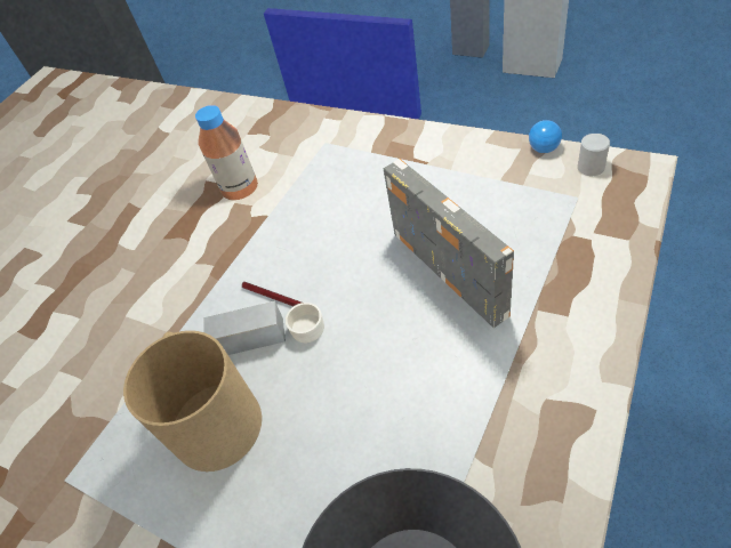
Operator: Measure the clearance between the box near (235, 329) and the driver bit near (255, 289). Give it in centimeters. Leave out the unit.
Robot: 1.6
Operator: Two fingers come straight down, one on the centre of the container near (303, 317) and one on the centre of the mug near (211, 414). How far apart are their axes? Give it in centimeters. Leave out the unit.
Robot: 13.5
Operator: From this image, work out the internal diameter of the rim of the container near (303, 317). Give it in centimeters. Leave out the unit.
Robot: 3.5
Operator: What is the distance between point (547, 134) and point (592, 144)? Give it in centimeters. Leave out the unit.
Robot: 5.6
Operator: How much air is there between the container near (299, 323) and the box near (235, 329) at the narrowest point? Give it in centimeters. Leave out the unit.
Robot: 0.6
